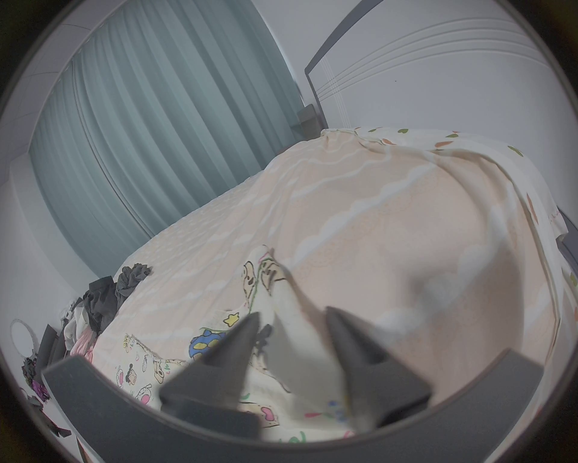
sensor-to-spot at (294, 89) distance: 36in
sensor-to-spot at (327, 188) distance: 6in
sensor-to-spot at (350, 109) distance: 20in
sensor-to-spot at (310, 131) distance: 36in
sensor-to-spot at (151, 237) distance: 48in
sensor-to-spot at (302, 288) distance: 4in
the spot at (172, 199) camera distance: 44in
